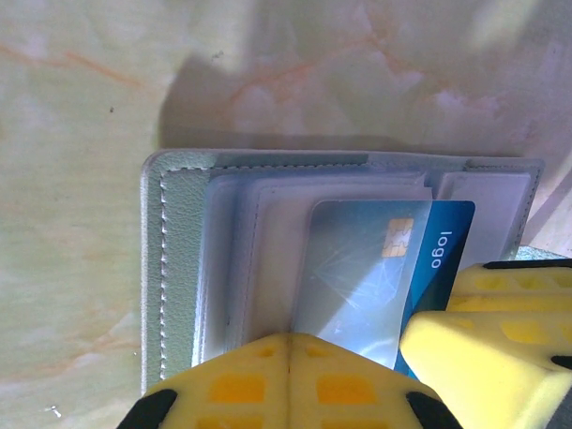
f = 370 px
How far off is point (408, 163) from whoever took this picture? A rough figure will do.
11 cm
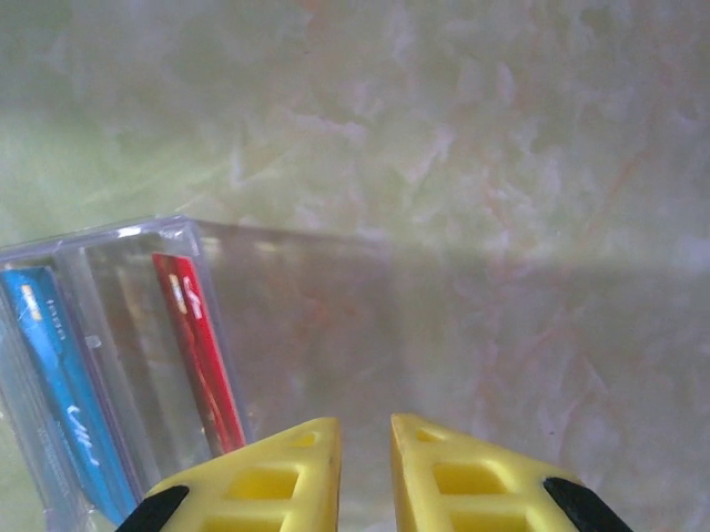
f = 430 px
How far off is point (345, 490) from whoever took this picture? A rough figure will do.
19 cm
